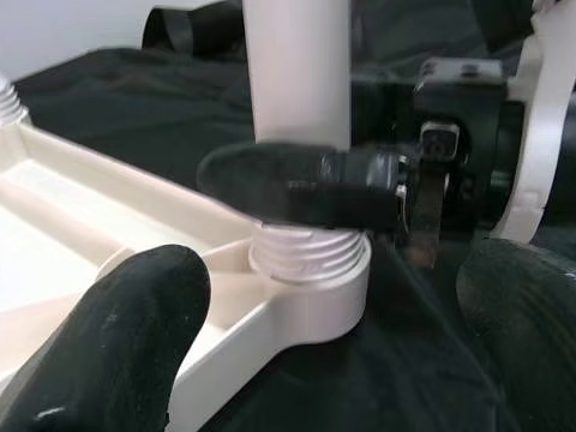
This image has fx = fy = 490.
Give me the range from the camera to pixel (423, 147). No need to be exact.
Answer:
155 mm
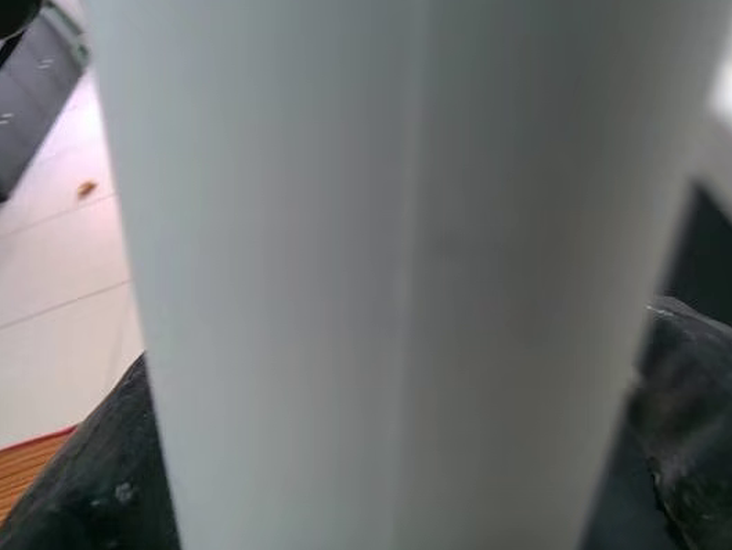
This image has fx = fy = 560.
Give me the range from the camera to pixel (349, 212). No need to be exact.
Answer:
52 mm
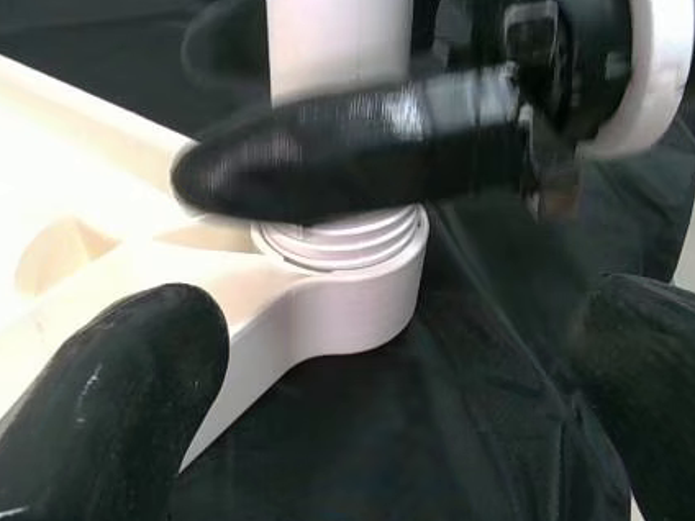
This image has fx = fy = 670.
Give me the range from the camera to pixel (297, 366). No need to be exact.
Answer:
201 mm
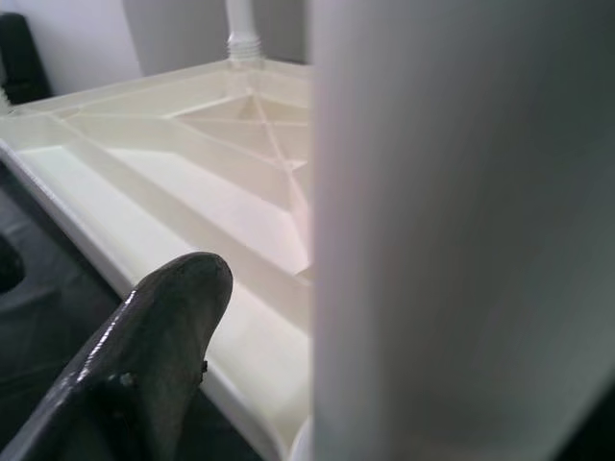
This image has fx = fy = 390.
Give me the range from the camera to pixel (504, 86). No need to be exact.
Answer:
45 mm
